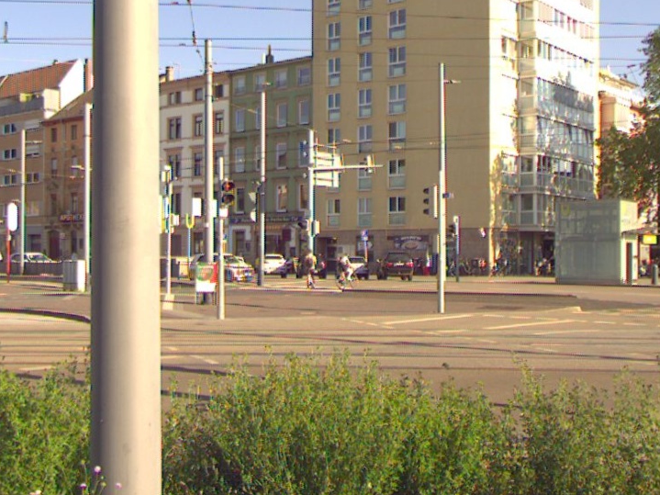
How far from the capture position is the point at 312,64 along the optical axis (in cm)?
7284

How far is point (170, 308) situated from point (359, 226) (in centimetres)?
3998

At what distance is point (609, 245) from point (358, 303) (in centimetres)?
2704

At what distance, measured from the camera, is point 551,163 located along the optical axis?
70235 millimetres

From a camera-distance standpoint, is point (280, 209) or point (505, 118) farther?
point (280, 209)

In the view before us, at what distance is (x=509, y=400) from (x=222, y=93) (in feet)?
236

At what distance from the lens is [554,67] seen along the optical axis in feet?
231

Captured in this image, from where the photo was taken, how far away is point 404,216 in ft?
223

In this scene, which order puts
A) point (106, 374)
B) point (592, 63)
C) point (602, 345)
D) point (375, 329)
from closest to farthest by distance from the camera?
point (106, 374), point (602, 345), point (375, 329), point (592, 63)

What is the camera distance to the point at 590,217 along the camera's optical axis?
48.1 metres

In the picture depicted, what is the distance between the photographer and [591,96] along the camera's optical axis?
80.2 m

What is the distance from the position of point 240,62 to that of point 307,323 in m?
61.7

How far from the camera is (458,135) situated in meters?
65.2

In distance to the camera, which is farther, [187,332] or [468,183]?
[468,183]

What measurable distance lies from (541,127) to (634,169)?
905 centimetres

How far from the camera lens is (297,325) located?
57.4 feet

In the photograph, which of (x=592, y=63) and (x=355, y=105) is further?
(x=592, y=63)

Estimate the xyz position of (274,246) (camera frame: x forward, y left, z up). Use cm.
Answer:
(7525, 478, 6)

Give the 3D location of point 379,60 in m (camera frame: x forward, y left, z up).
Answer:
(69.11, -3.67, 13.70)

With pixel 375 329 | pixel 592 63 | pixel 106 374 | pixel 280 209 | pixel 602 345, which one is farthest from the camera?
pixel 592 63

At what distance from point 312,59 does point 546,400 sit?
65.4 meters

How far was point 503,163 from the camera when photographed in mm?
66803

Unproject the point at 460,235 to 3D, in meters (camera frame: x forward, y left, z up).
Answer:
(65.23, -9.15, 0.83)
